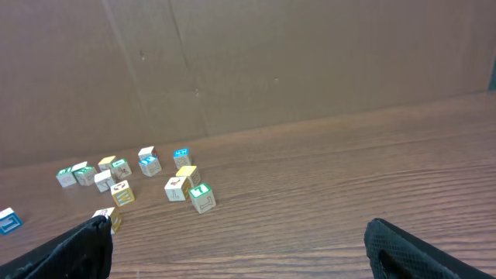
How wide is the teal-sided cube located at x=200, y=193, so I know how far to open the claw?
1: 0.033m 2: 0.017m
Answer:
1
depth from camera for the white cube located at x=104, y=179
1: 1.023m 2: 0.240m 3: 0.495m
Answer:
3
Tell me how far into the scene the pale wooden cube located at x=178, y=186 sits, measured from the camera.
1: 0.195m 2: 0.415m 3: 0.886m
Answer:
2
